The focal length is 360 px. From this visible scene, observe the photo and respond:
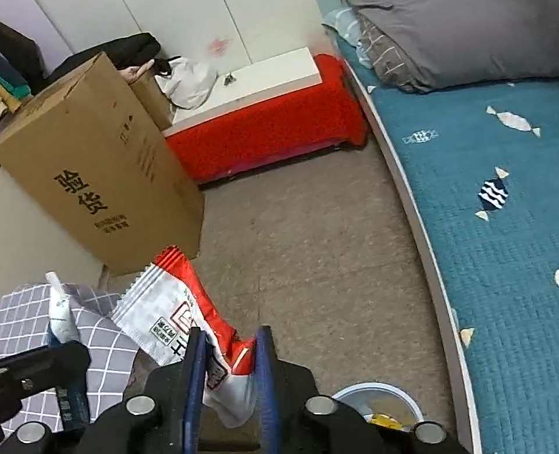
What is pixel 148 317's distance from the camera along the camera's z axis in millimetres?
122

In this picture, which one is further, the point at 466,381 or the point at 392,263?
the point at 392,263

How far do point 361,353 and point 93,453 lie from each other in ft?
3.400

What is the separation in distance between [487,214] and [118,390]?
0.732m

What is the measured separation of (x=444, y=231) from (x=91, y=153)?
101.4 cm

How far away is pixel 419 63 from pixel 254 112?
681mm

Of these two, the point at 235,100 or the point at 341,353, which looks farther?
the point at 235,100

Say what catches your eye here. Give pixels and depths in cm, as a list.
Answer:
- packet (162, 313): 12.3 cm
- bin (374, 391): 69.6 cm

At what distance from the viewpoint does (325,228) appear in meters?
1.336

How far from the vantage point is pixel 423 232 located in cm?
74.0

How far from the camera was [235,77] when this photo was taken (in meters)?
1.499

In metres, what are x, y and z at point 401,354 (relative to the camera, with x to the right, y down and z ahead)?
(0.363, 0.360, 0.954)

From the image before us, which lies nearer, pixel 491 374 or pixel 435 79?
pixel 491 374

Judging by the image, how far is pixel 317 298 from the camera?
3.817 feet

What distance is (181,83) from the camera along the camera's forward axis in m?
1.369

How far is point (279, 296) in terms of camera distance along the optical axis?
1213 millimetres

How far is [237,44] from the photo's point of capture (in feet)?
4.814

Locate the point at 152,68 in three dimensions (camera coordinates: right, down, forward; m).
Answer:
(-0.508, -0.669, 1.325)
